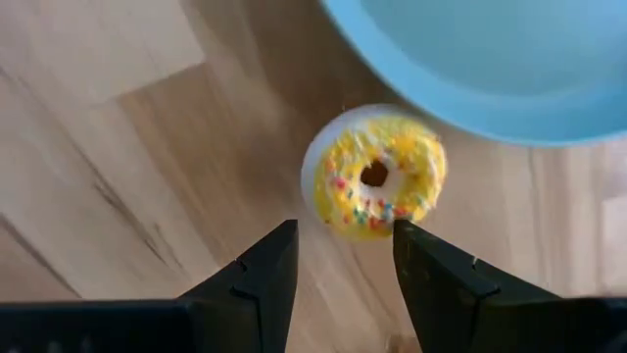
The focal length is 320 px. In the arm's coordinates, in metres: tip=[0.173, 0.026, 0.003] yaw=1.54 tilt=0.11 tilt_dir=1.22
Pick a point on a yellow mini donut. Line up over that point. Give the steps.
Yellow mini donut: pixel (375, 178)
Where the gripper would land: (349, 231)
Error right in the picture ≈ 0.009 m
Error up in the picture ≈ 0.017 m
Picture right, in the arm's axes = (cos(yaw), sin(yaw)) = (cos(1.54), sin(1.54)) = (0.031, 1.000)
Picture up, in the arm's axes = (-sin(yaw), cos(yaw)) = (-1.000, 0.031)
Move = error right × picture right + error up × picture up = 0.009 × (0.031, 1.000) + 0.017 × (-1.000, 0.031) = (-0.017, 0.010) m
Goal = tip + move = (0.173, 0.026) + (-0.017, 0.010) = (0.156, 0.036) m
Length of the move = √((-0.017)² + 0.010²) = 0.01972 m
Lined up to begin with (within 0.02 m)? 0.01972 < 0.02, so yes
